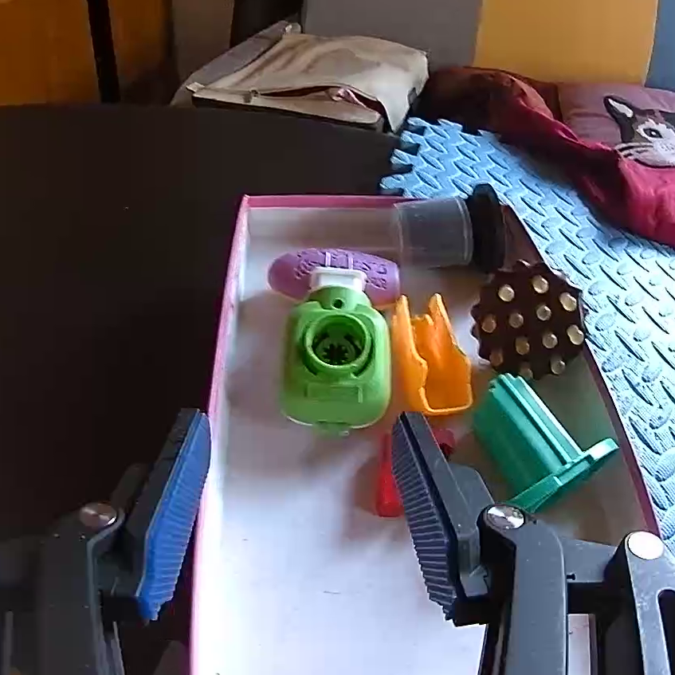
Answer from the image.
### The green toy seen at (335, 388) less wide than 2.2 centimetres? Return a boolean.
false

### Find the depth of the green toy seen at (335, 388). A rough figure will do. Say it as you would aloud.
twenty centimetres

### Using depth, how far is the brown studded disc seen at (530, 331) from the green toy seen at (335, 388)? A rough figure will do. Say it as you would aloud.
eleven centimetres

